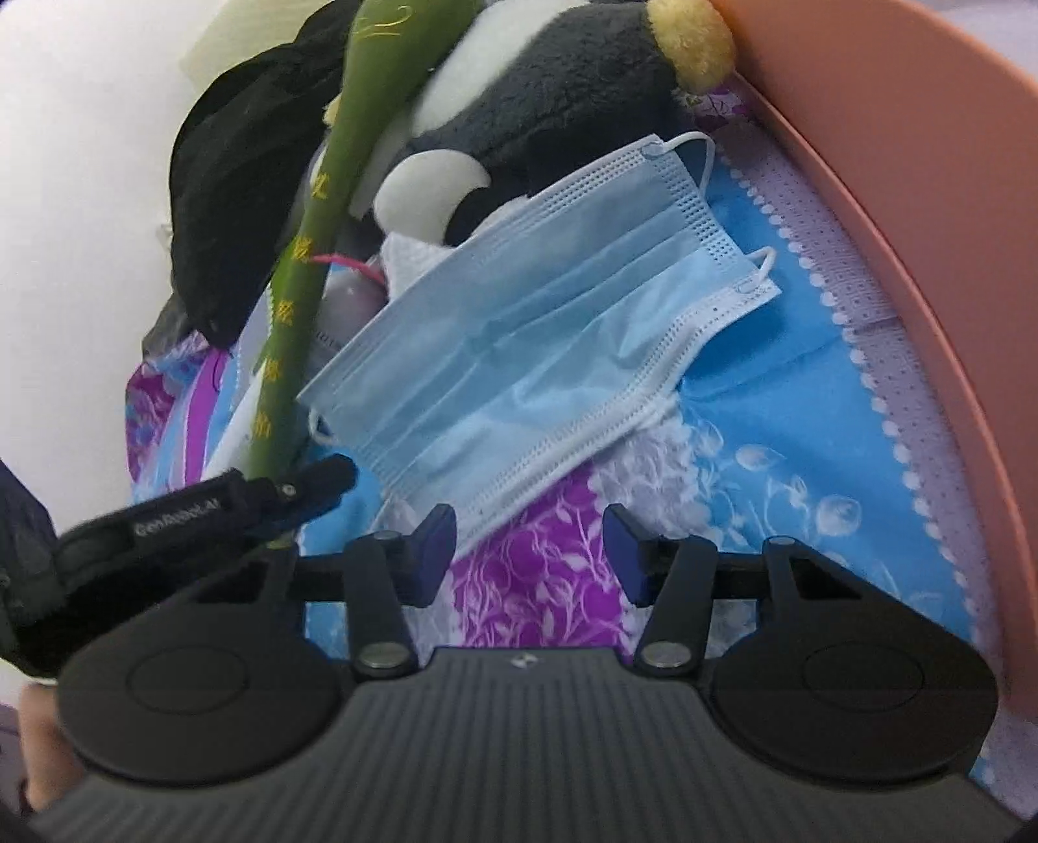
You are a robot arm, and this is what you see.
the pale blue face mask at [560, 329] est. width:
3.7 inches.
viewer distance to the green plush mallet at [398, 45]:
8.1 inches.
